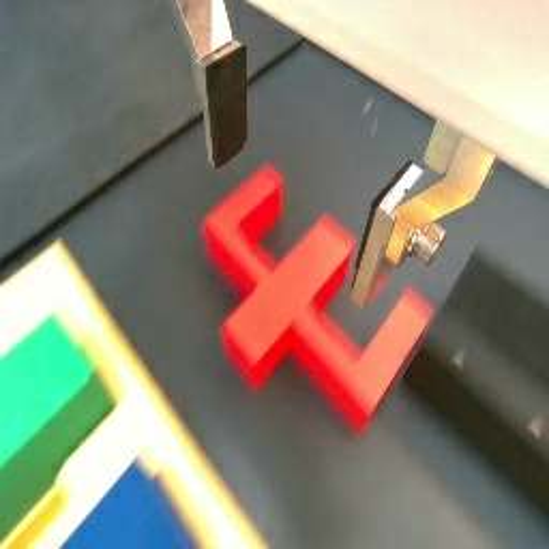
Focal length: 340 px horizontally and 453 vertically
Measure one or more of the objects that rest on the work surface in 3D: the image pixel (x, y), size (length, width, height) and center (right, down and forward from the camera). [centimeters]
1. red plastic block: [282, 314], [15.4, 10.6, 3.0], [1.3, 1.4, 24.2] cm

